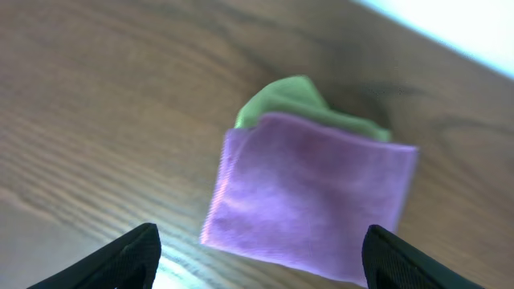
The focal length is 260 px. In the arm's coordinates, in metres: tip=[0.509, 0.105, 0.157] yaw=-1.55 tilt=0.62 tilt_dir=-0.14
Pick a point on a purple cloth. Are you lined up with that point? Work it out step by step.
Purple cloth: pixel (313, 184)
Where the gripper would land if lowered straight down: (241, 209)
Gap right in the image ≈ 0.057 m
Gap up in the image ≈ 0.020 m
Image right, in the arm's axes = (cos(yaw), sin(yaw)) = (cos(-1.55), sin(-1.55)) = (0.021, -1.000)
Image up, in the arm's axes = (-sin(yaw), cos(yaw)) = (1.000, 0.021)
Move = gap right × image right + gap up × image up = 0.057 × (0.021, -1.000) + 0.020 × (1.000, 0.021) = (0.021, -0.057) m
New position = tip + move = (0.509, 0.105) + (0.021, -0.057) = (0.530, 0.048) m
Length of the move = √(0.021² + (-0.057)²) = 0.061 m
Lined up (within 0.02 m)? 0.061 ≥ 0.02, so no
